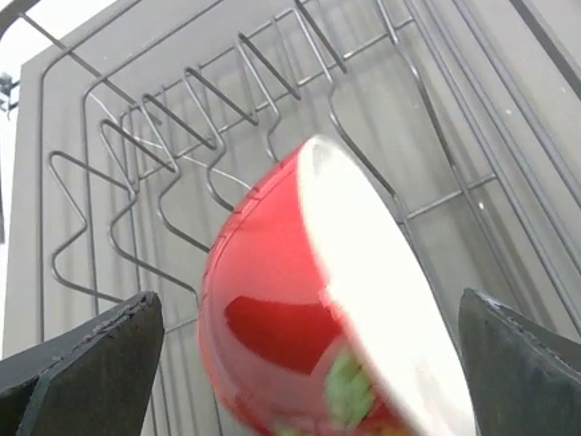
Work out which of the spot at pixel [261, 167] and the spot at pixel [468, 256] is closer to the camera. spot at pixel [468, 256]
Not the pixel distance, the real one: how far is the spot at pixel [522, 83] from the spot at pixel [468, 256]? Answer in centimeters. 10
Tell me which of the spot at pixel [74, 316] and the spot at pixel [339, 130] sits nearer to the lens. spot at pixel [339, 130]
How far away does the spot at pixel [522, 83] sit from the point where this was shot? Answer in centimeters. 27
